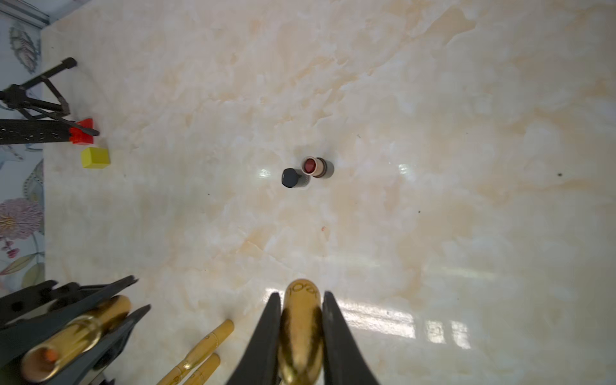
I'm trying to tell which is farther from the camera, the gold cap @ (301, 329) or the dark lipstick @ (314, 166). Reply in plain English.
Of the pair the gold cap @ (301, 329) and the dark lipstick @ (314, 166), the one farther out is the dark lipstick.

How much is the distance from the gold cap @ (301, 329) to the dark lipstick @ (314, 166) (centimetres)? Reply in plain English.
The gold cap @ (301, 329) and the dark lipstick @ (314, 166) sit about 14.0 centimetres from each other.

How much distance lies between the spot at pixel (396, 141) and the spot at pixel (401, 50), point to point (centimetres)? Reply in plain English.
A straight line from the spot at pixel (396, 141) to the spot at pixel (401, 50) would be 8.8 centimetres long.

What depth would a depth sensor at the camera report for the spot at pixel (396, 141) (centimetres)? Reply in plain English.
From the viewpoint of this photo, the spot at pixel (396, 141) is 22.9 centimetres away.

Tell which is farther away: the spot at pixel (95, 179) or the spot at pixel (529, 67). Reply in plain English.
Of the spot at pixel (95, 179) and the spot at pixel (529, 67), the more distant from the viewpoint is the spot at pixel (95, 179).

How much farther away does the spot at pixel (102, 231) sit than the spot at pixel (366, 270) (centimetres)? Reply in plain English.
From the viewpoint, the spot at pixel (102, 231) is farther than the spot at pixel (366, 270) by approximately 18.5 centimetres.

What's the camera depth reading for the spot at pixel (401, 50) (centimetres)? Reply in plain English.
The spot at pixel (401, 50) sits 22.7 centimetres from the camera.

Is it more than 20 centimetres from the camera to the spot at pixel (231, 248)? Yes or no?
Yes.

